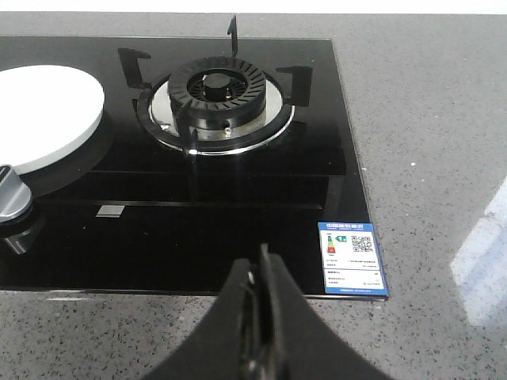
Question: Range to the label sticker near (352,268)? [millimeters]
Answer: Around 307 mm.

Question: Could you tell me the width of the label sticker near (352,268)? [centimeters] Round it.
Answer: Around 5 cm.

